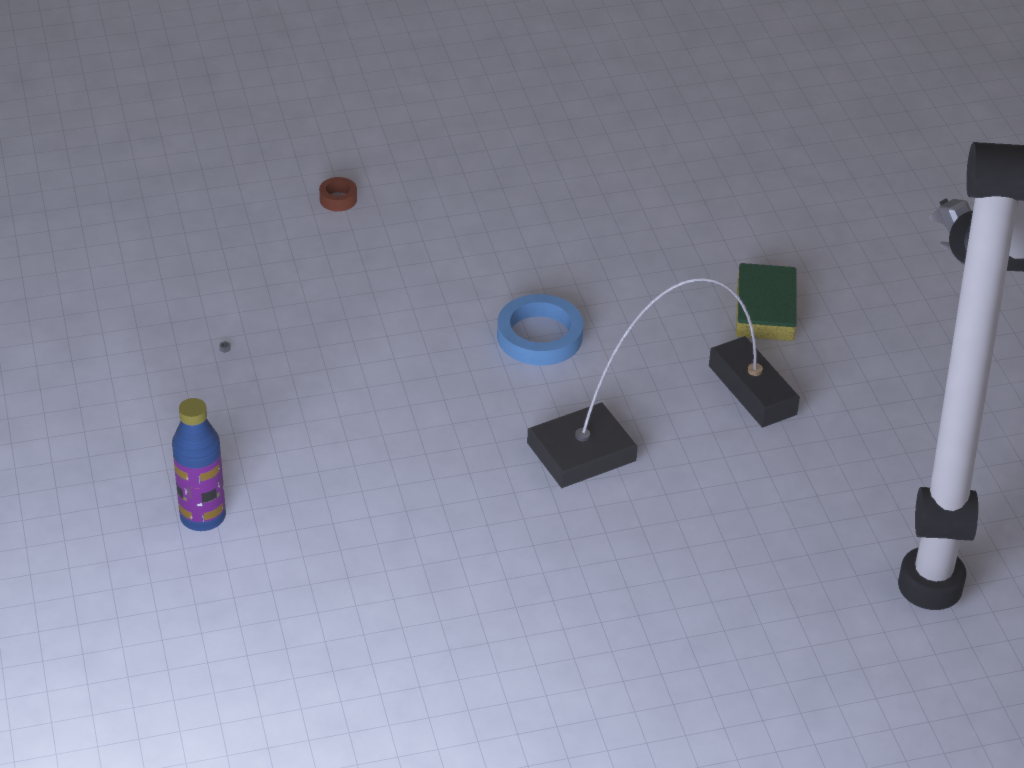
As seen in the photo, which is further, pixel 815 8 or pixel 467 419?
pixel 815 8

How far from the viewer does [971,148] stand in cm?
230.0

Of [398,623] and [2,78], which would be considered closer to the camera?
[398,623]

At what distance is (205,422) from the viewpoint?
8.298 feet

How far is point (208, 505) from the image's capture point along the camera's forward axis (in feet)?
8.495

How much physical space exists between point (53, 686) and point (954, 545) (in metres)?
0.983

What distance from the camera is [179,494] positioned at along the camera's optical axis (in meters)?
2.590

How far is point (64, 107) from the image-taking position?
10.490ft

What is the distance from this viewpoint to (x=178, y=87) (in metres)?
3.238

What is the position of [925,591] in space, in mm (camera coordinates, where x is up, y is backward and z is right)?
(-229, -2533, 456)

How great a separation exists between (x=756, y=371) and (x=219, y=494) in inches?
26.26

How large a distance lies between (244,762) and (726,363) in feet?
2.617

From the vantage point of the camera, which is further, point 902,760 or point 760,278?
point 760,278

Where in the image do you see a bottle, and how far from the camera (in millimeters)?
[198, 468], 2546 millimeters

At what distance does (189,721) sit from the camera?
2.414m

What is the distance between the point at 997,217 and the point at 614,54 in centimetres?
112.6

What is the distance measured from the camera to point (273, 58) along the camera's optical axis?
3.296 metres

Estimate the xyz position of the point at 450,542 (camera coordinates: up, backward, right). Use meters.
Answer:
(-0.180, -2.611, -0.070)
